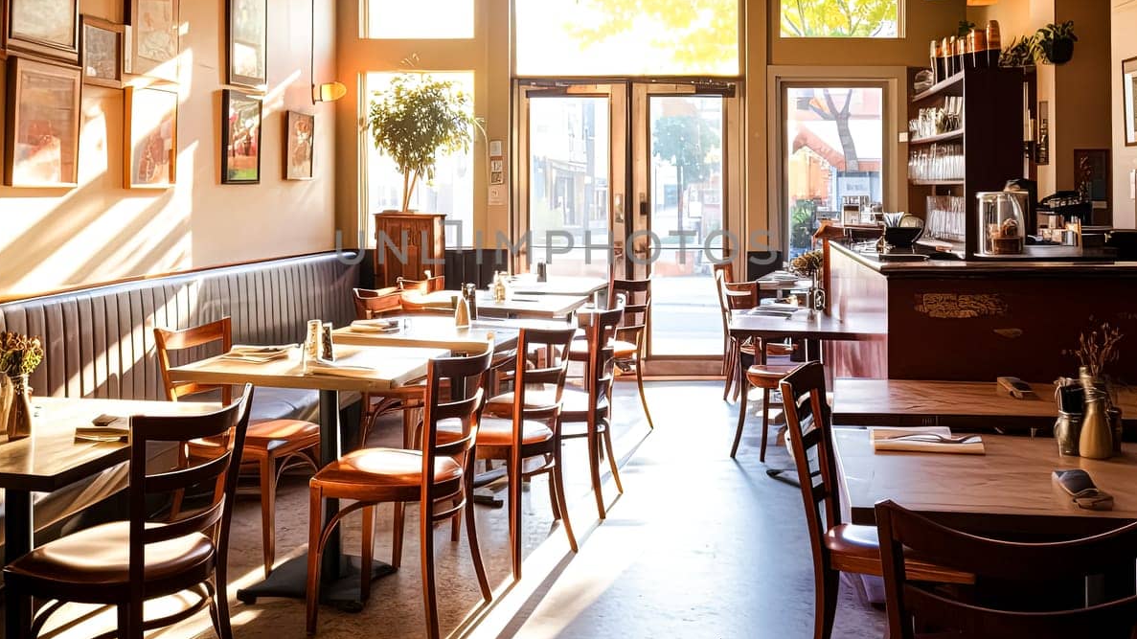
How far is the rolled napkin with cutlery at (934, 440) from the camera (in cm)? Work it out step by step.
Opposite edges: (870, 438), (982, 441)
Real span ≈ 33.2 cm
Apparent span = √((982 − 870)² + (441 − 438)²) = 112 px
Focal length ≈ 990 px
Depth = focal length × real span ÷ apparent span = 990 × 33.2 ÷ 112 = 293.5 cm
